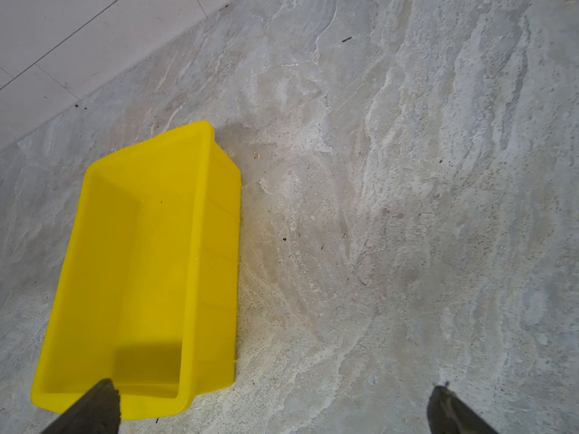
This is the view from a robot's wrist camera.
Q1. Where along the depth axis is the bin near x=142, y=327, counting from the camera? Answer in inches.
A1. Estimated at 12.1 inches.

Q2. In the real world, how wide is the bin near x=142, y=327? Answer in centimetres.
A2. I'd put it at 18.3 centimetres.

